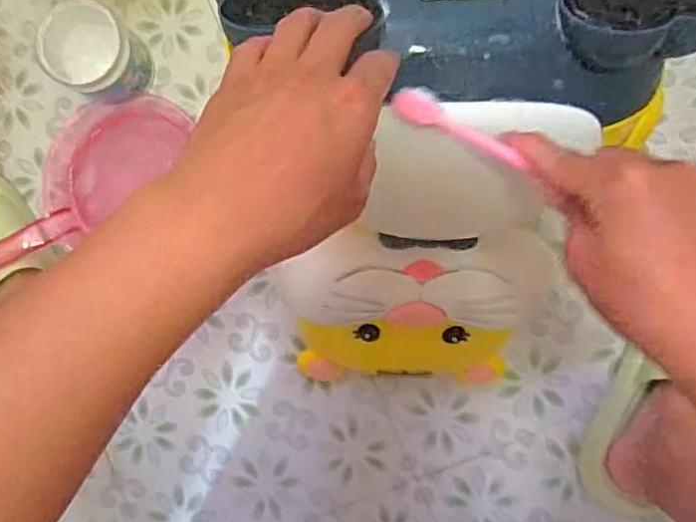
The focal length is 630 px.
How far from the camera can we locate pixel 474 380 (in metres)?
0.69

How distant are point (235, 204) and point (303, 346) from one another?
18.22 inches

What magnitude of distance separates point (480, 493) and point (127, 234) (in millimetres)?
594

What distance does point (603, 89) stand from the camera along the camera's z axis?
14.43 inches

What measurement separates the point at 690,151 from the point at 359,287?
400mm

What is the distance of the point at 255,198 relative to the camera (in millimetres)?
226

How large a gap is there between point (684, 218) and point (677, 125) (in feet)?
1.58

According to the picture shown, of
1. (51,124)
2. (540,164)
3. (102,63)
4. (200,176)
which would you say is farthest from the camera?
(51,124)

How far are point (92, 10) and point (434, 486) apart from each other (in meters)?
0.58

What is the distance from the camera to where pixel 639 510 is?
0.72m

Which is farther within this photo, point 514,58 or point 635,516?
point 635,516

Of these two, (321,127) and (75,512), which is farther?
(75,512)

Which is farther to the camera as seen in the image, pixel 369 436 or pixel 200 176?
pixel 369 436

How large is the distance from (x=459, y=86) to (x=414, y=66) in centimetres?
2.8

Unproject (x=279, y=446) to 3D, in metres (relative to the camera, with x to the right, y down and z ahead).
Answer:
(-0.078, 0.196, 0.701)

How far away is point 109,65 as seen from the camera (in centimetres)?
54.4

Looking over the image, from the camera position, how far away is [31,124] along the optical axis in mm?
656

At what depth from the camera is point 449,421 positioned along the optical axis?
2.290 ft

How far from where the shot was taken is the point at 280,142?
23.9 centimetres

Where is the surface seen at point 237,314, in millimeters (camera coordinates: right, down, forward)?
(-121, 56, 680)

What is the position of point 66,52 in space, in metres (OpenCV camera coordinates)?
(-0.262, -0.194, 0.540)

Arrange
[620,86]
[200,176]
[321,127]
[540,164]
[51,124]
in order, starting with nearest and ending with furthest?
1. [200,176]
2. [321,127]
3. [540,164]
4. [620,86]
5. [51,124]

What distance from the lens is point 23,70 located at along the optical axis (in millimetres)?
650
